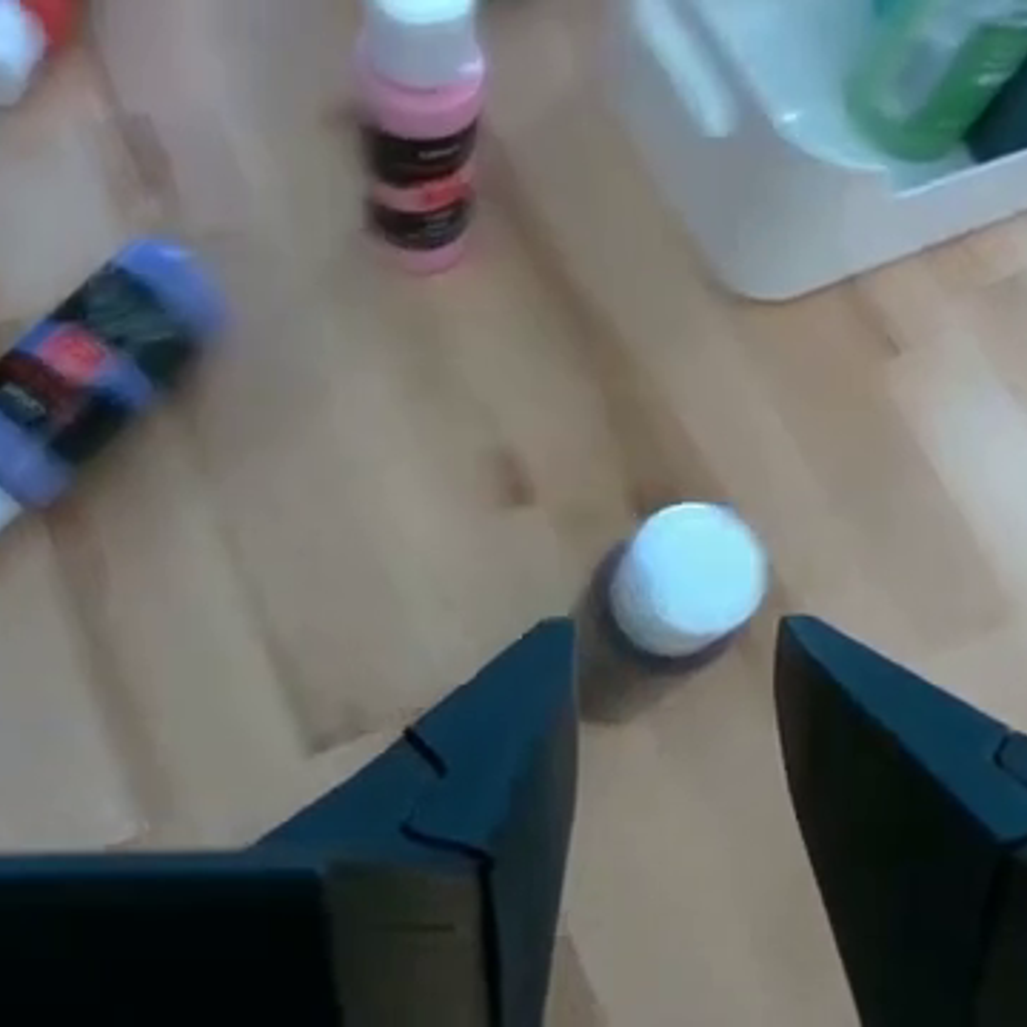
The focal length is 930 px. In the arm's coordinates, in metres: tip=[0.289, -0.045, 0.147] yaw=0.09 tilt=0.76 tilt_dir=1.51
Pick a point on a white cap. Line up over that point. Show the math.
White cap: pixel (686, 594)
Spot straight below the gripper: (561, 791)
Offset right in the image ≈ 0.012 m
Offset up in the image ≈ 0.027 m
Image right, in the arm's axes = (cos(yaw), sin(yaw)) = (cos(0.09), sin(0.09)) = (0.996, 0.090)
Image up, in the arm's axes = (-sin(yaw), cos(yaw)) = (-0.090, 0.996)
Move = offset right · image right + offset up · image up = 0.012 · (0.996, 0.090) + 0.027 · (-0.090, 0.996) = (0.010, 0.028) m
New position = tip + move = (0.289, -0.045) + (0.010, 0.028) = (0.299, -0.017) m
Length of the move = √(0.010² + 0.028²) = 0.030 m
Already lined up (within 0.02 m)? 0.030 ≥ 0.02, so no
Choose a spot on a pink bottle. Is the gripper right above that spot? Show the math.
Pink bottle: pixel (420, 47)
Spot straight below the gripper: (561, 791)
Offset right in the image ≈ -0.049 m
Offset up in the image ≈ 0.163 m
Image right, in the arm's axes = (cos(yaw), sin(yaw)) = (cos(0.09), sin(0.09)) = (0.996, 0.090)
Image up, in the arm's axes = (-sin(yaw), cos(yaw)) = (-0.090, 0.996)
Move = offset right · image right + offset up · image up = -0.049 · (0.996, 0.090) + 0.163 · (-0.090, 0.996) = (-0.063, 0.158) m
New position = tip + move = (0.289, -0.045) + (-0.063, 0.158) = (0.226, 0.113) m
Length of the move = √((-0.063)² + 0.158²) = 0.170 m
Lined up (within 0.02 m)? 0.170 ≥ 0.02, so no
